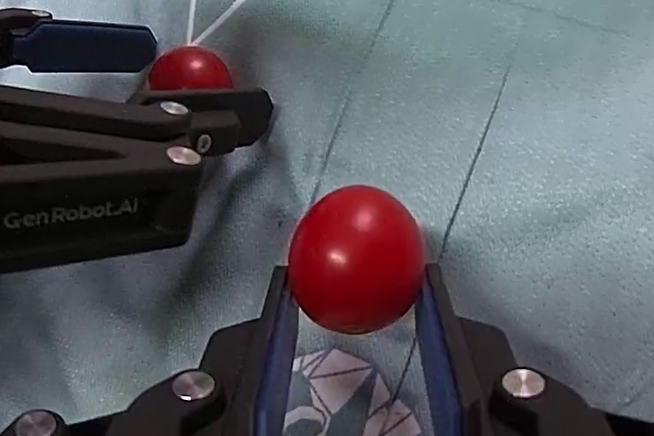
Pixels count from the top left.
How wide must the gripper open to fit around the round red fruit at (355, 252)? (in mm) A rough figure will do. Leave out the unit. 28
